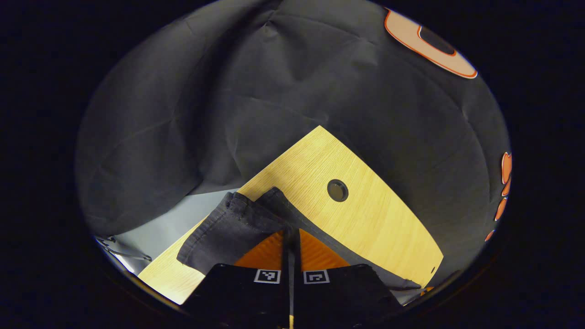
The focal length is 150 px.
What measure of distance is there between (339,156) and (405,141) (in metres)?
0.192

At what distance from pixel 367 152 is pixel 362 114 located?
12.8 centimetres

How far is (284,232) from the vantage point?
131mm

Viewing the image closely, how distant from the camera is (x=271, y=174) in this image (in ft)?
0.862

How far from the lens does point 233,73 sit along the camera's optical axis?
333 millimetres

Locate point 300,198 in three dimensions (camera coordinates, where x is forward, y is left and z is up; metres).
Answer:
(0.256, -0.015, -0.066)

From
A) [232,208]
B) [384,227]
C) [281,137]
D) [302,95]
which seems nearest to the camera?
[232,208]

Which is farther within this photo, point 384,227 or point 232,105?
point 232,105

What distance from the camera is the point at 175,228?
617mm

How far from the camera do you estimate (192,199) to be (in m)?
0.745

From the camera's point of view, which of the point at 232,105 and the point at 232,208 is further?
the point at 232,105

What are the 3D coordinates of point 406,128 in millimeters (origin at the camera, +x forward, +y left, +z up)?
(273, -287, 108)

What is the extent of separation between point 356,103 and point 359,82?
6.7 centimetres

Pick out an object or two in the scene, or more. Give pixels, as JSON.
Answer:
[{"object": "cuffs", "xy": [229, 225]}]

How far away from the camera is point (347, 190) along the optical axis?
0.300 meters

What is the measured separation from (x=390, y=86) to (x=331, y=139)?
0.766ft

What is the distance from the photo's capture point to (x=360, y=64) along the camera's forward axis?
24.7 cm

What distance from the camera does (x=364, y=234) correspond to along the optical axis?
0.254 m
